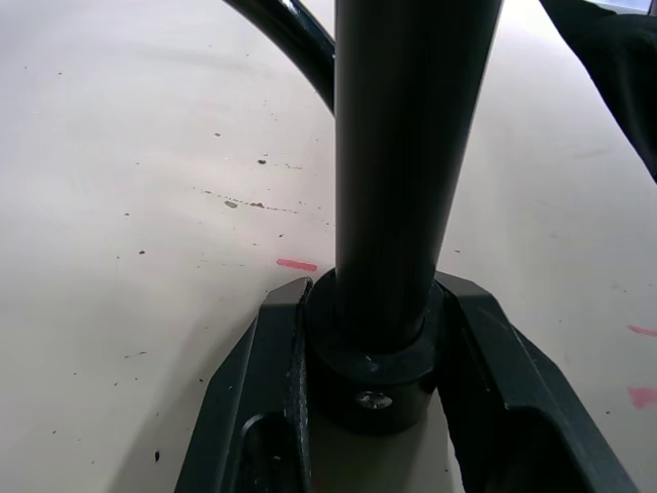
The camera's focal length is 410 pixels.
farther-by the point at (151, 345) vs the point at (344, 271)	3 centimeters
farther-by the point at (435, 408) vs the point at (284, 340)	2 centimeters
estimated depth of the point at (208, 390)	6 centimeters
